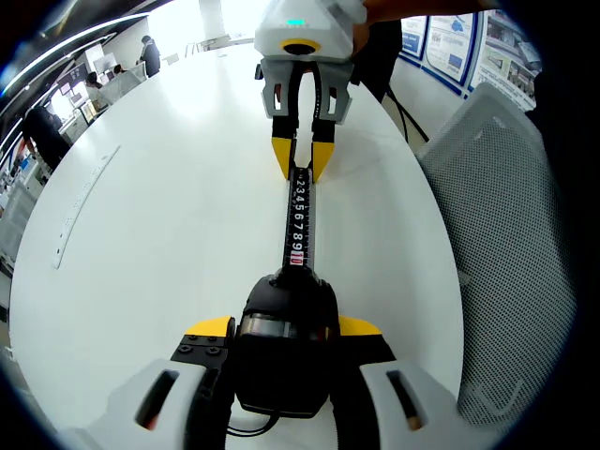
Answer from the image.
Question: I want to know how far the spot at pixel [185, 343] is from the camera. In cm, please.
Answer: about 7.2 centimeters

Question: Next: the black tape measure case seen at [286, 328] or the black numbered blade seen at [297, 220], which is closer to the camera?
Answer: the black tape measure case

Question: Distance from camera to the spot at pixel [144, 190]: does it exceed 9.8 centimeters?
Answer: yes

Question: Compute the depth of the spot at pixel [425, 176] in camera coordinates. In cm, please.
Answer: about 24.0 centimeters

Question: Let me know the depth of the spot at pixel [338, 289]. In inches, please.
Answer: about 6.1 inches

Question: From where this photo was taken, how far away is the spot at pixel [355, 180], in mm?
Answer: about 215 millimeters

